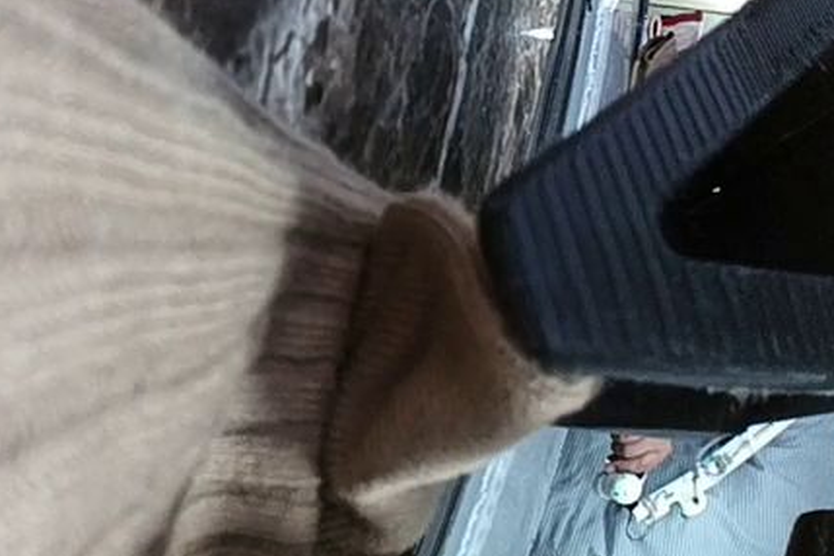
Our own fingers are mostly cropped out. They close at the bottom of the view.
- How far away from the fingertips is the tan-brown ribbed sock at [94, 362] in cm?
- 6.5 centimetres
